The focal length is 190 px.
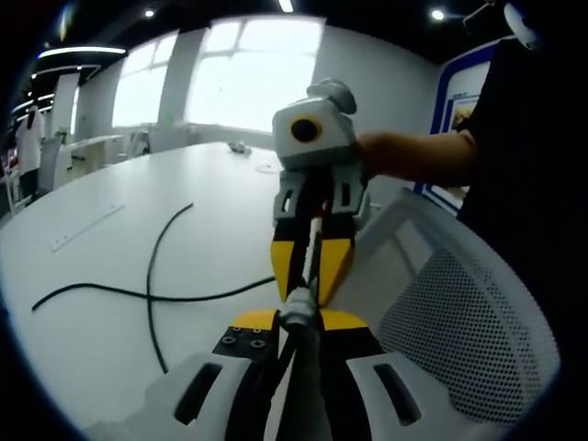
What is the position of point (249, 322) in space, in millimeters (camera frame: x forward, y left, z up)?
(90, 25, -52)

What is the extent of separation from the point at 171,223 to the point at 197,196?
19.6 centimetres

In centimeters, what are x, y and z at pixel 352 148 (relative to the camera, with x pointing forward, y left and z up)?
(16.3, -5.1, 6.7)

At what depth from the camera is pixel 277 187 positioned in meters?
0.835

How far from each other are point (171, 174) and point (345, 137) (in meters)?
0.867

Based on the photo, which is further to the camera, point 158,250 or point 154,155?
point 154,155

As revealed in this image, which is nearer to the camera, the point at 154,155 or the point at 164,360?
the point at 164,360

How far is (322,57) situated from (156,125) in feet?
8.228

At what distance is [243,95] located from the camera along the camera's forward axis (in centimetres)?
199.5

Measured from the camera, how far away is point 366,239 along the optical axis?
0.281 m

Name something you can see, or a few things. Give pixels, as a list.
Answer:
- small grey-white cable gland (299, 311)

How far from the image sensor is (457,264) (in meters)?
0.144

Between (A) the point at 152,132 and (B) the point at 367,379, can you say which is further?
(A) the point at 152,132

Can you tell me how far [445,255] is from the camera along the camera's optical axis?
162mm

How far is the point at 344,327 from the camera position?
0.082 metres

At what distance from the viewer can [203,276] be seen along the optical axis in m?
0.306

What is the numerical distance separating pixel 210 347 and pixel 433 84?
2.829m

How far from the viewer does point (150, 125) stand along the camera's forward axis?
2.138m
